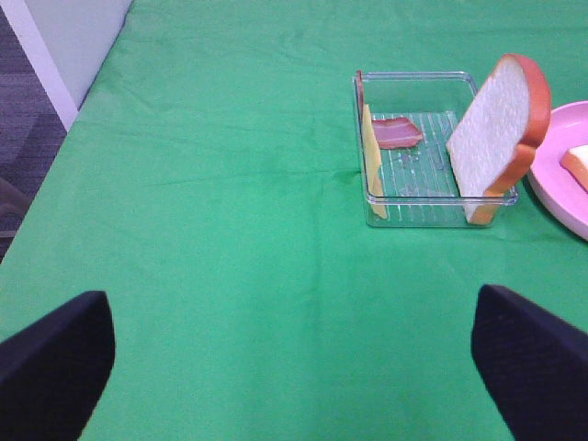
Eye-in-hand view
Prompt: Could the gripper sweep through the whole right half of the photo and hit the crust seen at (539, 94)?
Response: yes

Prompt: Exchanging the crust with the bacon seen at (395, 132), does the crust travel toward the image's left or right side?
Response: left

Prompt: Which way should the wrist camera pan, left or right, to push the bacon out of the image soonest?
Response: left

